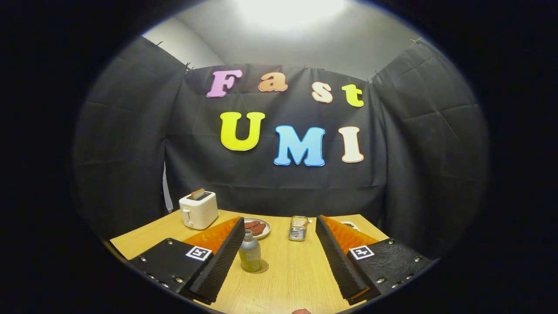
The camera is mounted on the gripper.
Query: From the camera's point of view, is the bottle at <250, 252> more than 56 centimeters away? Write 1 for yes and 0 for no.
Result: 0
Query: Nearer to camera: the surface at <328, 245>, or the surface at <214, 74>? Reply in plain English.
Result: The surface at <328, 245> is in front.
